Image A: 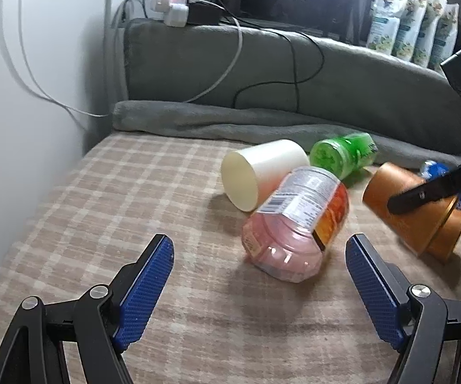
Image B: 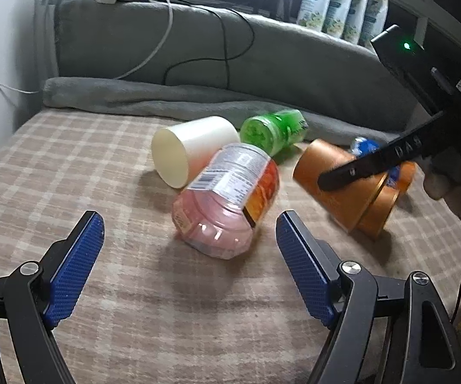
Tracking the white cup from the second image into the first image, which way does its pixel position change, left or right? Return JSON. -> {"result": "right"}
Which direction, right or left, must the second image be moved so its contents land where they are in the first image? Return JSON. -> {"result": "right"}
